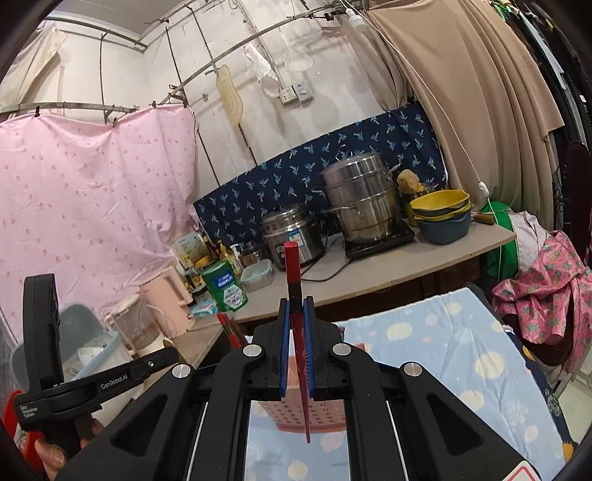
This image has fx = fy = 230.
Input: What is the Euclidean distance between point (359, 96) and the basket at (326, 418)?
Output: Point (359, 96) and the basket at (326, 418) sit about 1.400 m from each other.
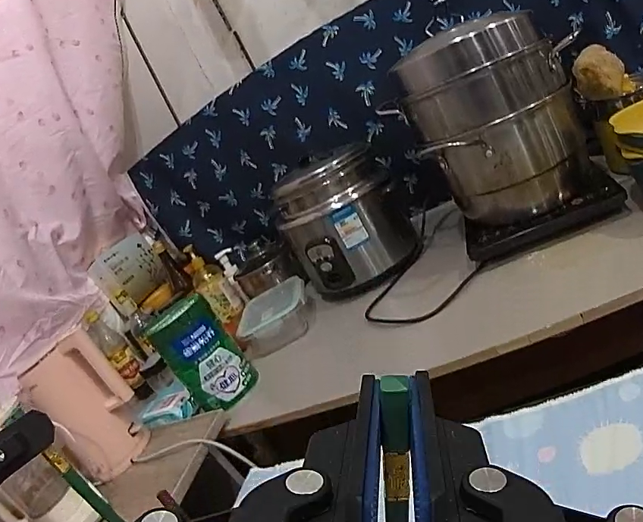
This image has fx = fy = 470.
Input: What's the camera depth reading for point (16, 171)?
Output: In this image, the depth of point (16, 171) is roughly 0.964 m.
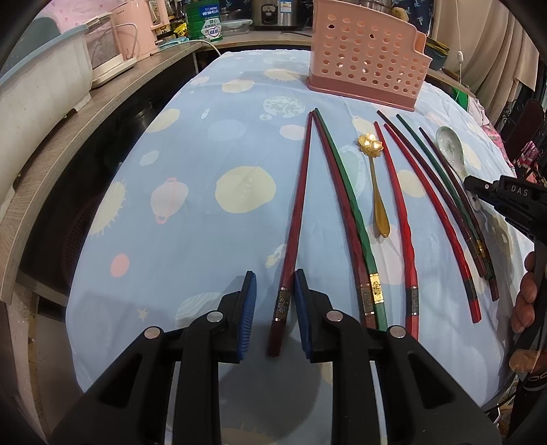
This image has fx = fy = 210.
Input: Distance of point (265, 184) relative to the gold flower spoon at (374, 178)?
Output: The straight-line distance between the gold flower spoon at (374, 178) and point (265, 184) is 0.097 m.
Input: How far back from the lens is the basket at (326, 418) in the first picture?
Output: The distance between the camera and the basket at (326, 418) in the first picture comes out to 0.286 m.
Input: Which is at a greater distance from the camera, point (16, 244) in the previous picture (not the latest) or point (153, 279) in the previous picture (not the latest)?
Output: Of the pair point (16, 244) in the previous picture (not the latest) and point (153, 279) in the previous picture (not the latest), the one farther out is point (153, 279) in the previous picture (not the latest).
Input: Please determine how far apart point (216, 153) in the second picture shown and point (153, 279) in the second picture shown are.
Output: Taking depth into account, point (216, 153) in the second picture shown and point (153, 279) in the second picture shown are 0.383 m apart.
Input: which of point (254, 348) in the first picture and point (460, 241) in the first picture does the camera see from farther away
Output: When point (254, 348) in the first picture and point (460, 241) in the first picture are compared by camera distance, the farther is point (460, 241) in the first picture.
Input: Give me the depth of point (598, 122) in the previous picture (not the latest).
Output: Along the camera's viewing axis, point (598, 122) in the previous picture (not the latest) is 0.741 m out.
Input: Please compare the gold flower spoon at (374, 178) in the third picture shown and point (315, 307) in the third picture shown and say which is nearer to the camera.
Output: Checking the gold flower spoon at (374, 178) in the third picture shown against point (315, 307) in the third picture shown, the one with less depth is point (315, 307) in the third picture shown.
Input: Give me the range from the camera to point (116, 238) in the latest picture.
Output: Point (116, 238) in the latest picture appears at a camera distance of 0.138 m.
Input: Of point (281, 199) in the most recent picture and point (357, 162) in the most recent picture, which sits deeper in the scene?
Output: Given point (281, 199) in the most recent picture and point (357, 162) in the most recent picture, the farther one from the lens is point (357, 162) in the most recent picture.
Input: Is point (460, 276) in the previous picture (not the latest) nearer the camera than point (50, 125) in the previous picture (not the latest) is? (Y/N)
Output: Y
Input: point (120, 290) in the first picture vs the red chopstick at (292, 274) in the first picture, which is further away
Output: Looking at point (120, 290) in the first picture and the red chopstick at (292, 274) in the first picture, the one further back is point (120, 290) in the first picture.
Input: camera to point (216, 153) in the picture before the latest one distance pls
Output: The image puts point (216, 153) in the picture before the latest one at a depth of 1.201 m.
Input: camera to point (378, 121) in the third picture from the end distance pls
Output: Point (378, 121) in the third picture from the end lies at roughly 0.989 m from the camera.
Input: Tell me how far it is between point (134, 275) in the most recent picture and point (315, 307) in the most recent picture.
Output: Straight-line distance, point (134, 275) in the most recent picture to point (315, 307) in the most recent picture: 0.125 m.
